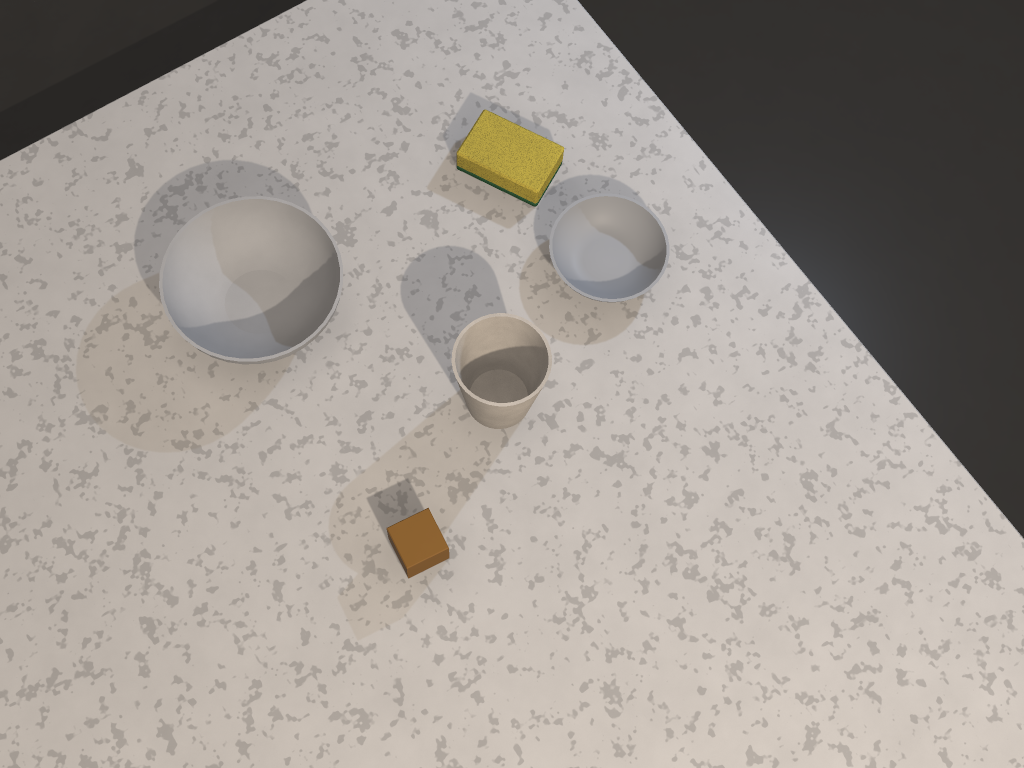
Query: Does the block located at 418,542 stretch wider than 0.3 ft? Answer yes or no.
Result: no
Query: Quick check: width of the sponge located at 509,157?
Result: 0.2 ft
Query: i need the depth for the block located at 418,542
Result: 3.6 ft
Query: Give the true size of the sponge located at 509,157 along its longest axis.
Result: 0.3 ft
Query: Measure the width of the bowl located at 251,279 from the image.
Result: 0.5 ft
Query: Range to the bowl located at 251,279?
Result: 4.0 ft
